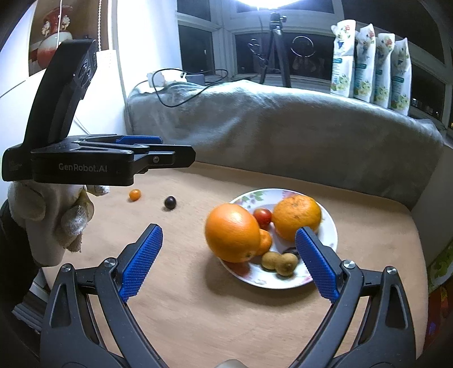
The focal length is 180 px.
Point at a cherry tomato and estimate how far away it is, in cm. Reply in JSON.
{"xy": [262, 216], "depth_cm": 26.3}
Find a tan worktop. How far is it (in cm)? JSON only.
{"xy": [198, 297], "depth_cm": 18.3}
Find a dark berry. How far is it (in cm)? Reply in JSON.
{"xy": [170, 202], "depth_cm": 32.4}
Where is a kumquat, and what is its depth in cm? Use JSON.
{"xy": [134, 194], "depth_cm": 35.3}
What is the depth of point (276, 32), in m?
0.291
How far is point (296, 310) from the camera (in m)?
0.153
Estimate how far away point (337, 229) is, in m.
0.241
